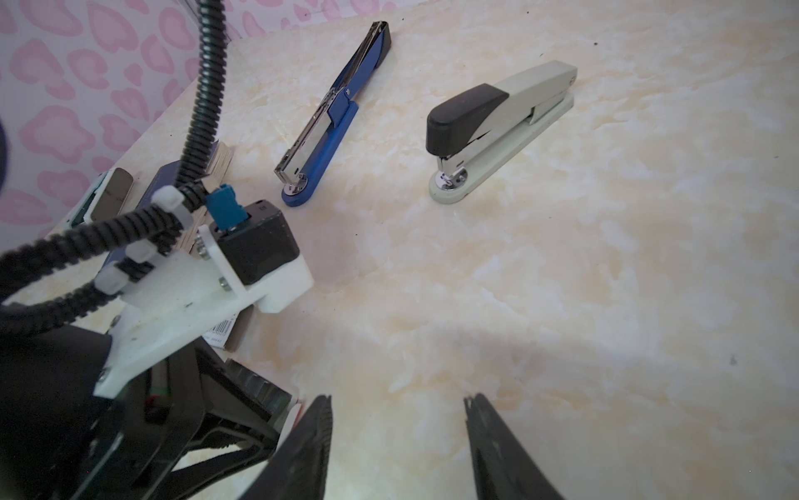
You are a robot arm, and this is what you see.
### The white barcoded box seen at (223, 336): which way does the closed beige-and-black stapler seen at (497, 129) have to move to get there, right or left?
left

### Keeping the closed beige-and-black stapler seen at (497, 129) where it is, which way must the blue stapler seen at (333, 117) be moved to reach it, right or left?
right

### quick one: in the image, would the closed beige-and-black stapler seen at (497, 129) go down or up to get to the white barcoded box seen at (223, 336)?
down

